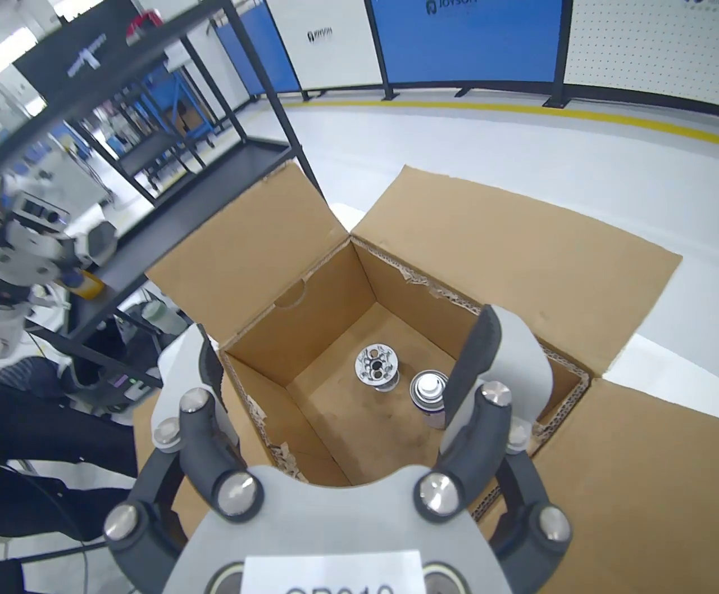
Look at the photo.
width of the spool?
Options: 0.175 m | 0.101 m | 0.034 m | 0.058 m
0.058 m
